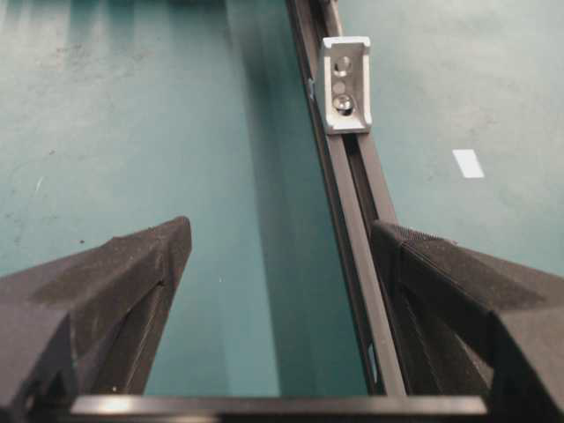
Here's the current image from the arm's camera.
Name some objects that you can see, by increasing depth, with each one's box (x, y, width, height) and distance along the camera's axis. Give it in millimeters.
silver metal corner bracket: [315, 36, 57, 99], 239 mm
white paper piece: [452, 149, 33, 29], 279 mm

